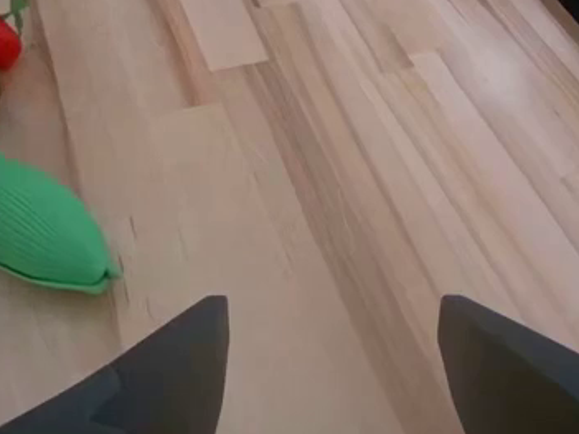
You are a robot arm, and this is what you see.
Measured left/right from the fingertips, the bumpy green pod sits 0.128m to the left.
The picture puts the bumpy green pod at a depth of 0.237m.
